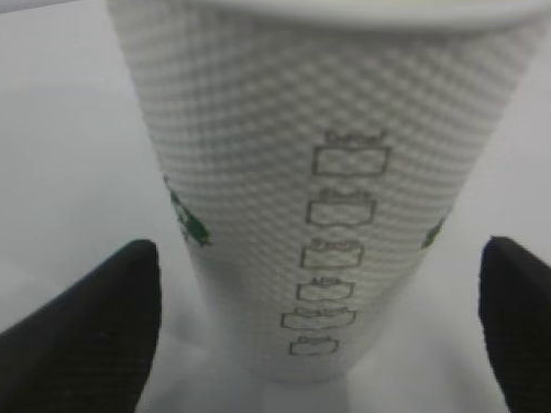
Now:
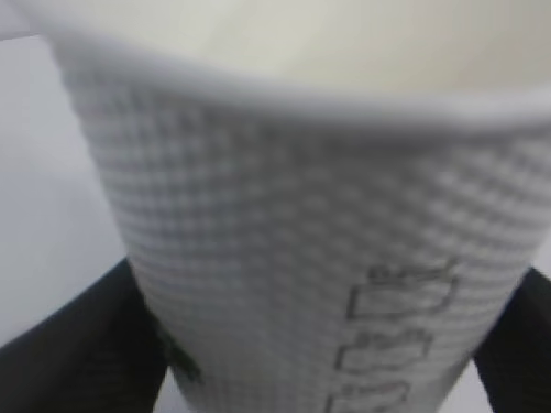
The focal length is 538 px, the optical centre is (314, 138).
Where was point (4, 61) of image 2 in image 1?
[39, 27]
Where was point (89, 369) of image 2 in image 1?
on the gripper
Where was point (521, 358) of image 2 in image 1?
on the gripper
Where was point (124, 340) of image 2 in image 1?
on the gripper
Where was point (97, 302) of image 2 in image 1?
on the gripper
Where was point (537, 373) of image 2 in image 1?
on the gripper
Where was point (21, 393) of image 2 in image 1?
on the gripper
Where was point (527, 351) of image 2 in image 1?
on the gripper
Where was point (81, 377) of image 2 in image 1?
on the gripper
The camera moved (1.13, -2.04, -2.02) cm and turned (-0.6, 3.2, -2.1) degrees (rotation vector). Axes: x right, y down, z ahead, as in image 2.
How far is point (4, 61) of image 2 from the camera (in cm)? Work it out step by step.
Same point in image 1: (39, 27)
Lens distortion: small
Corrected for the turn = (39, 27) rotated by (0.6, -3.2, 2.1) degrees = (4, 7)
Disparity in y = 7 - 61 = -54 px
Pixels from centre = 7 - 138 = -131 px
Depth = (focal length * move down - pixels from centre * move ahead) / disparity = (538 * (-2.04) - (-131) * (-2.02)) / (-54) = (-1097.52 - 264.62) / (-54) = -1362.14 / (-54) = 25.2 cm
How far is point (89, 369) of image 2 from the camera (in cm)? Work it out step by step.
Same point in image 1: it moves with the camera, so can't triangulate
Estimated depth ≈ 7.8 cm
